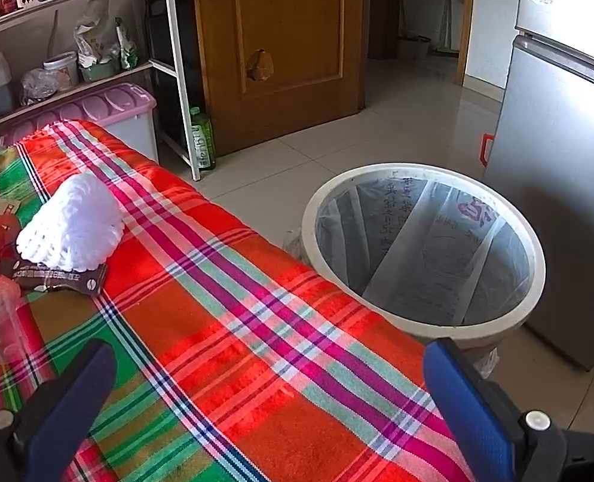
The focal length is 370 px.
the pink-lidded storage box at pixel [118, 111] farther than the spot at pixel [120, 286] by: 29.5 inches
camera depth of the metal shelf rack at pixel [175, 38]: 35.4 inches
depth of the spot at pixel [43, 152]: 14.2 inches
Distance (the worktop at pixel [250, 380], the dark snack wrapper at pixel [58, 277]): 5.7 inches
estimated depth of the dark snack wrapper at pixel [58, 277]: 8.1 inches
